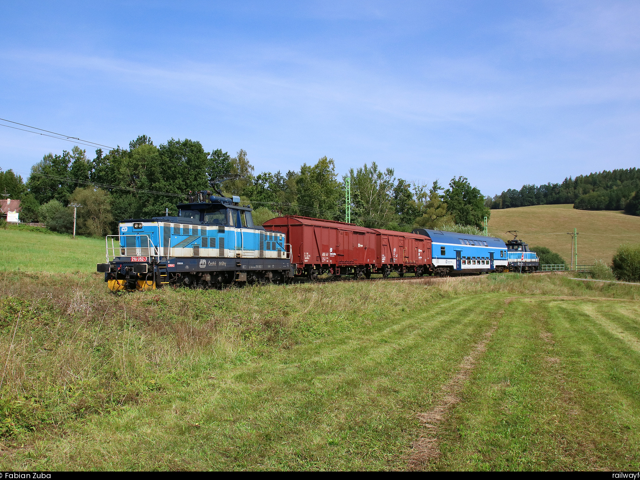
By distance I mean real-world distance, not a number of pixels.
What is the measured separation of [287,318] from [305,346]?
166cm

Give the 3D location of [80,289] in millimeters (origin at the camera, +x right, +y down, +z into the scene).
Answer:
(-7945, 1642, 13726)

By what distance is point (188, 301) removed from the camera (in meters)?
11.8

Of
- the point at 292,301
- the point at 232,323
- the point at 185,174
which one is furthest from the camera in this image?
the point at 185,174

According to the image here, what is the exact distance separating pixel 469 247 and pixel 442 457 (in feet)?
137

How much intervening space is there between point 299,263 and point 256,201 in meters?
56.9

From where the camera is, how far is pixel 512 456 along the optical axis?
4.98m

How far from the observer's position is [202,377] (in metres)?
7.48

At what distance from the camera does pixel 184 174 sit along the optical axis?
214 feet

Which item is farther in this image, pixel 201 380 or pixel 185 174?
pixel 185 174

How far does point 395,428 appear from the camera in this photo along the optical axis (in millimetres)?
5576

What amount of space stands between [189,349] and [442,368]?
5.17 m

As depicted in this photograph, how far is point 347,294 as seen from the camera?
1667 centimetres

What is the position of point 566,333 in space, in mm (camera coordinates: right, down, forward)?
(7945, 3028, 13759)

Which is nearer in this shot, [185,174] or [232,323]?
[232,323]

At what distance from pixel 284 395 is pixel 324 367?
67.6 inches

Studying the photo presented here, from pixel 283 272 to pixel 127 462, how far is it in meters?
18.3

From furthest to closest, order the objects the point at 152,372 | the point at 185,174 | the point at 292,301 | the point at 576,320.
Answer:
the point at 185,174 → the point at 576,320 → the point at 292,301 → the point at 152,372

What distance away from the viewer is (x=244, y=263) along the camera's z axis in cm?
1919

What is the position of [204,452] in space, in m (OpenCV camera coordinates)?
(-1.34, 2.45, 4.82)

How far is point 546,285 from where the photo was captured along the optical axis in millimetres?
36162

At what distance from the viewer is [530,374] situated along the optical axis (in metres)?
8.52

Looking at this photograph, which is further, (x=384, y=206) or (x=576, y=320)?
(x=384, y=206)
